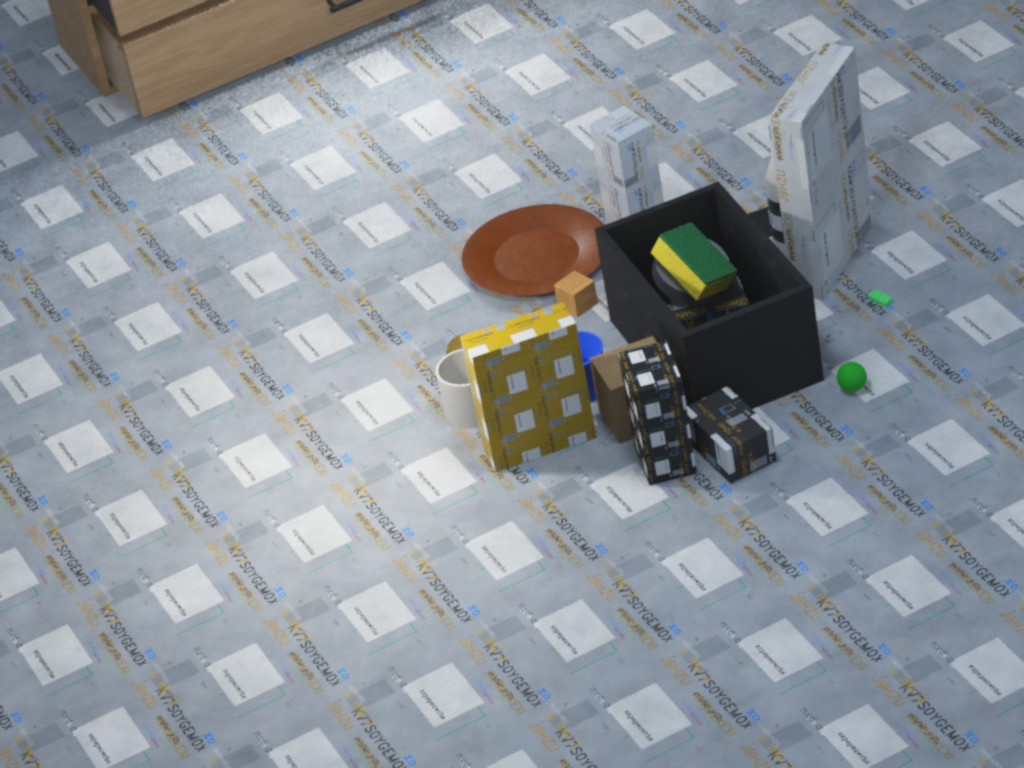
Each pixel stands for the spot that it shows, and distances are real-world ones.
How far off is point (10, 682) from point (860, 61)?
1.751m

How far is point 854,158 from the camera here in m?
4.891

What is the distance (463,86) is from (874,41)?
26.45 inches

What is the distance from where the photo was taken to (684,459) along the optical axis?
4609 millimetres

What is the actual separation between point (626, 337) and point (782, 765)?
903 mm

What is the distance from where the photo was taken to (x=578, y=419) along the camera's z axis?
4691mm

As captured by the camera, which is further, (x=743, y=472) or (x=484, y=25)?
(x=484, y=25)

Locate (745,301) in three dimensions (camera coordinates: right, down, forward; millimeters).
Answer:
(334, -118, 4776)

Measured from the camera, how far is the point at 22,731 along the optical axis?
4.435 metres

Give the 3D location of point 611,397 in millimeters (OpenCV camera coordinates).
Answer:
(139, 19, 4651)

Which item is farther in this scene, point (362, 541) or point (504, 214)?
point (504, 214)

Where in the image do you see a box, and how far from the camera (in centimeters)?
(529, 386), 462.9 centimeters

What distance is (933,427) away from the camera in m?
4.628

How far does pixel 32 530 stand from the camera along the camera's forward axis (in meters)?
4.755

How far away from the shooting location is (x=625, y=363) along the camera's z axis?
15.000 ft

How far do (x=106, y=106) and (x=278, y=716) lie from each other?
1547 millimetres

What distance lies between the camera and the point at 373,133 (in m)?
5.400
